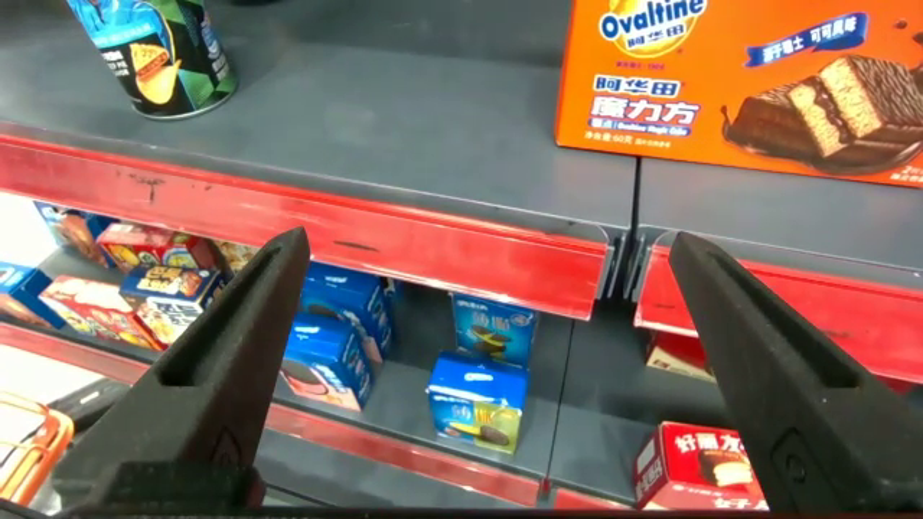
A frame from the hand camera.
how far apart the green can at (x=152, y=35) and the red box at (x=139, y=245)
Use inches. Number only.
19.0

How much is the width of the dark blue cracker box at (x=479, y=387)? Use inches. Number only.
3.9

Need depth of the green can at (x=152, y=35) from the camera. Use inches. Number only.
10.3

